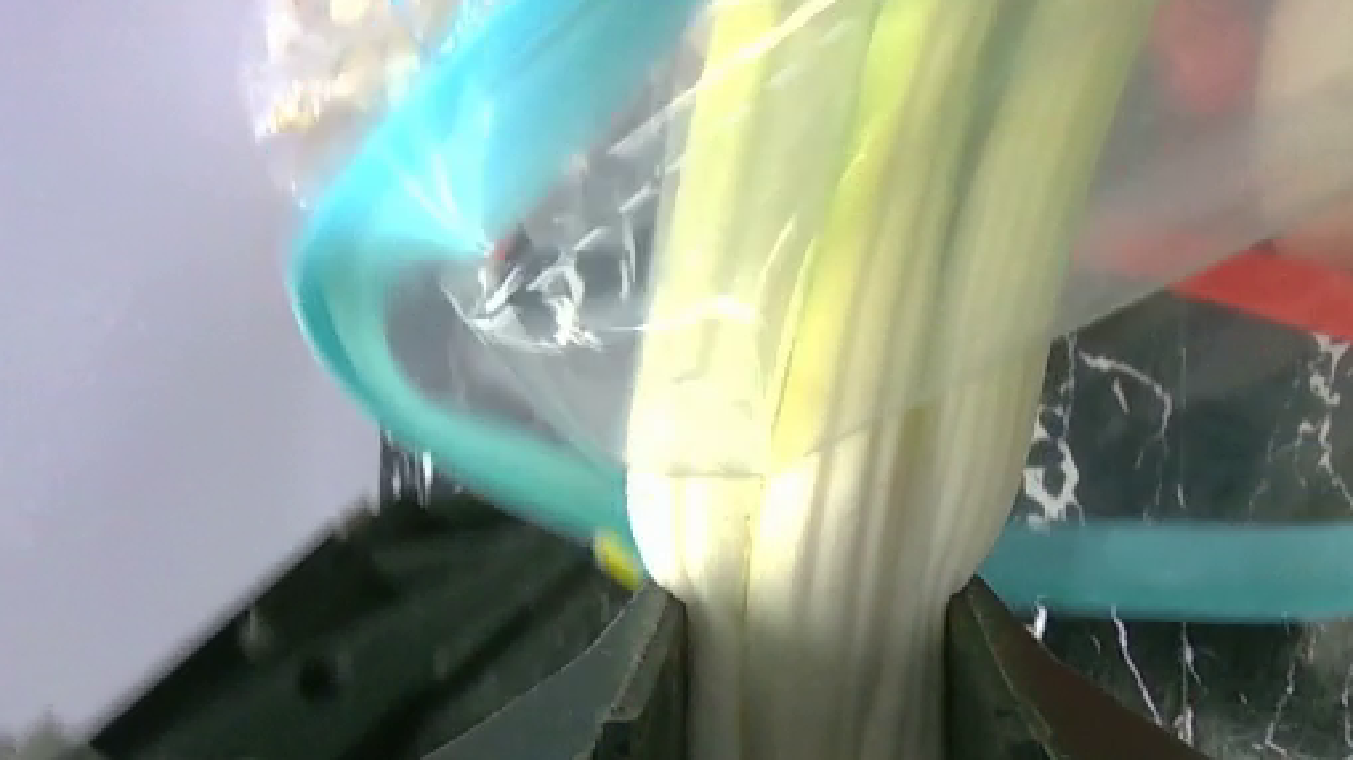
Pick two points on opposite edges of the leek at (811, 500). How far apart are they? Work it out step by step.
Physical span ≈ 4.5 cm
Opposite edges: (632, 464), (992, 537)
Span in the image = sqrt((992 - 632)^2 + (537 - 464)^2) = 367 px
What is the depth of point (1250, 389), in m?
0.32
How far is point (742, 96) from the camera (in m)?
0.12
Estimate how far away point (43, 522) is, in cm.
62.6
